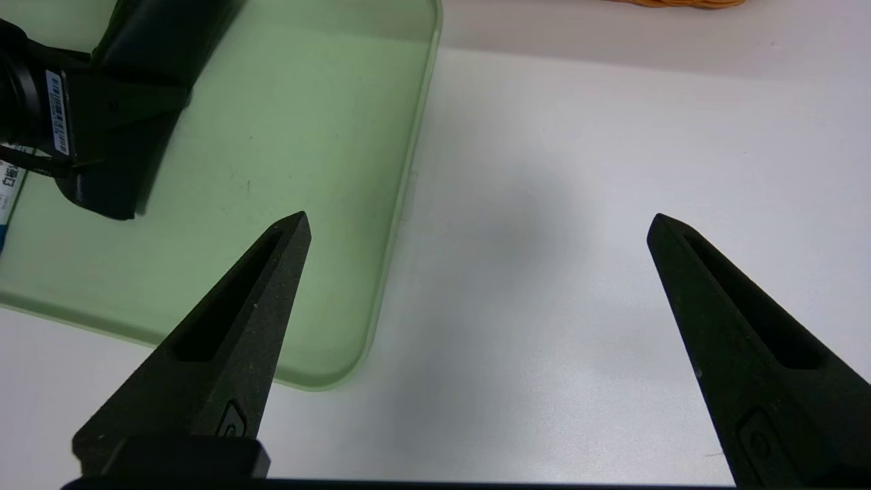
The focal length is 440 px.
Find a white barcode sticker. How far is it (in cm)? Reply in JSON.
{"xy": [56, 113], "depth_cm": 22.9}
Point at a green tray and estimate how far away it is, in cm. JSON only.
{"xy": [401, 171], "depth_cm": 27.7}
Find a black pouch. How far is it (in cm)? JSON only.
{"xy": [163, 34], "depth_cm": 27.1}
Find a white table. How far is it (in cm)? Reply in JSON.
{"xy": [578, 204], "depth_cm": 25.9}
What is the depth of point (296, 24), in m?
0.303
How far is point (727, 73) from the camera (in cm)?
25.5
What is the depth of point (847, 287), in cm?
23.1
